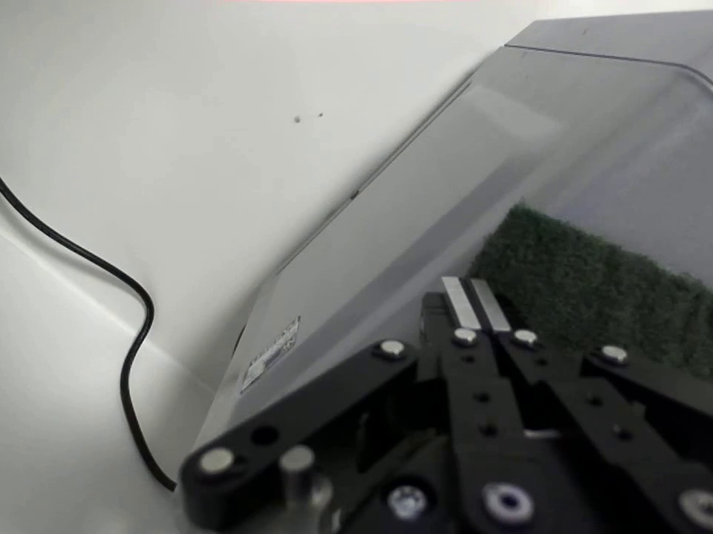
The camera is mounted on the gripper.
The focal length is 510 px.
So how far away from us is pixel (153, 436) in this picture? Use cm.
42 cm
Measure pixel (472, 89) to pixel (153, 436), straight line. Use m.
0.37 m
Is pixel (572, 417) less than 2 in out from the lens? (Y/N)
N
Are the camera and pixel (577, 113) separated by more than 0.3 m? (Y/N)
N
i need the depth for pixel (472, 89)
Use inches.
13 in
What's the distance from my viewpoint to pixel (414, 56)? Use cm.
37 cm
